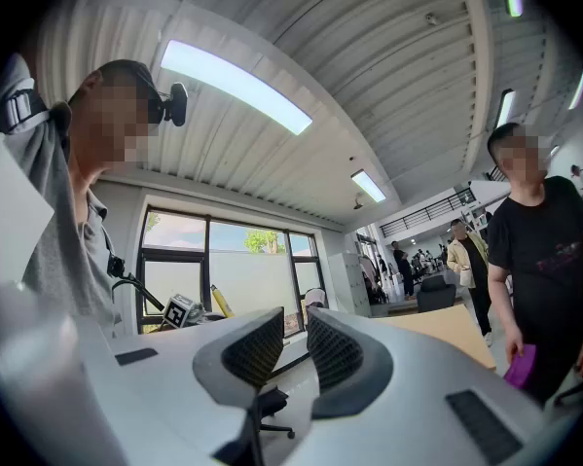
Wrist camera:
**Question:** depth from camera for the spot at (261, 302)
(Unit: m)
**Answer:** Roughly 2.42 m.

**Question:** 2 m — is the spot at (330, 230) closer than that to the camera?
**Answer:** No.

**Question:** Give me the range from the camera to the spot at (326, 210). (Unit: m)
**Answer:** Roughly 3.49 m.

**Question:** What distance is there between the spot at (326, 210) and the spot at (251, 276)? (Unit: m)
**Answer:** Roughly 2.27 m.

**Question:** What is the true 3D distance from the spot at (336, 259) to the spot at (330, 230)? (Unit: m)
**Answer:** Roughly 1.05 m.

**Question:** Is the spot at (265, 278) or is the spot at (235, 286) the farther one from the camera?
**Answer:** The spot at (265, 278).

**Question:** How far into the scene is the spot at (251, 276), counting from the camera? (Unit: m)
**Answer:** Roughly 2.48 m.

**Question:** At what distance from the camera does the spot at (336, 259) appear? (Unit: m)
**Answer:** Roughly 3.32 m.

